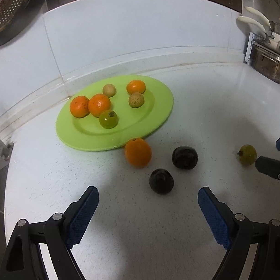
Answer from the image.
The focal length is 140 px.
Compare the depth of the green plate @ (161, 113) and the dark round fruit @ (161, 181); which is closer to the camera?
dark round fruit

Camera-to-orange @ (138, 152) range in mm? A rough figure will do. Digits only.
153

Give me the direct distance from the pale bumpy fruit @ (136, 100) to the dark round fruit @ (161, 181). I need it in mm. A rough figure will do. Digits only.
146

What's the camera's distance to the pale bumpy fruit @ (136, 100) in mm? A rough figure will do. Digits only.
229

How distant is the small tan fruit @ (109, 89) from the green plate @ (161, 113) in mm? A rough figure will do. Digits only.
127

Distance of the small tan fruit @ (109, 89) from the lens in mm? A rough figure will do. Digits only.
266

